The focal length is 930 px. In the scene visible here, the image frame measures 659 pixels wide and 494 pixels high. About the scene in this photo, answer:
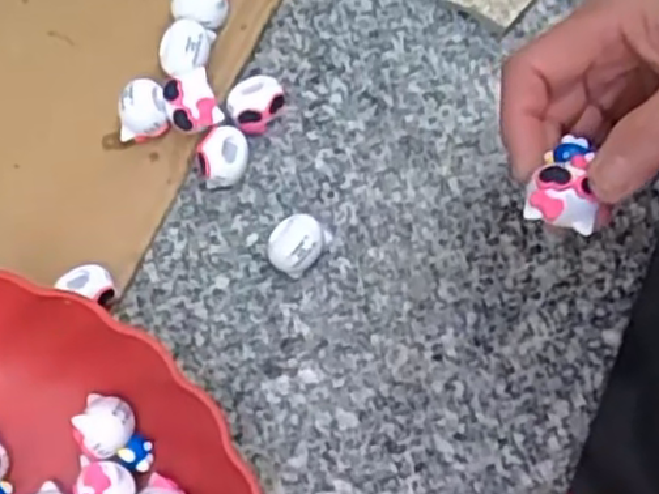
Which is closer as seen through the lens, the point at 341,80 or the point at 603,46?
the point at 603,46

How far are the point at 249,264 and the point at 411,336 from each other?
76 mm

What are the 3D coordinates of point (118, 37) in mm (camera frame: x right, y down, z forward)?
(-97, -97, 426)

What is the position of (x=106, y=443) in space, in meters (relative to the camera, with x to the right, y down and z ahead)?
(-0.086, 0.076, 0.356)

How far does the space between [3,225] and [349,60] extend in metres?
0.173

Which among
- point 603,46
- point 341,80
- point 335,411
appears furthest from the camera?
point 341,80

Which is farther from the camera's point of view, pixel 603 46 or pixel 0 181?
pixel 0 181

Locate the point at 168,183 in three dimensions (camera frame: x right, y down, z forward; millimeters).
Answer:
(-71, -28, 409)

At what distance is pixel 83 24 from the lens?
42.6 centimetres

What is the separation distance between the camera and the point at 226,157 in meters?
0.401

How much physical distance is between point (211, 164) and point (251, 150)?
0.026 meters

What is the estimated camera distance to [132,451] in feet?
1.193

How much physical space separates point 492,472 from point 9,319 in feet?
0.668

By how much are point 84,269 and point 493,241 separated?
176 mm

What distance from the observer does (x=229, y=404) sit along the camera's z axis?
0.389m

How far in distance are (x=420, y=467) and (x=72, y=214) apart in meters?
0.184

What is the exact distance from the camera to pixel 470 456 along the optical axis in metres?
0.386

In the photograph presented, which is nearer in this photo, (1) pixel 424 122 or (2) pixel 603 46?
(2) pixel 603 46

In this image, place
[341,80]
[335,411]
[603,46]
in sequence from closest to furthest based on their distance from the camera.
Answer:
[603,46]
[335,411]
[341,80]

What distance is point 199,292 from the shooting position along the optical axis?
402mm

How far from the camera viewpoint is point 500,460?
386mm

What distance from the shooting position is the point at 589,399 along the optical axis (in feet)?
1.296

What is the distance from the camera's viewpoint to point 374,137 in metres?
0.422
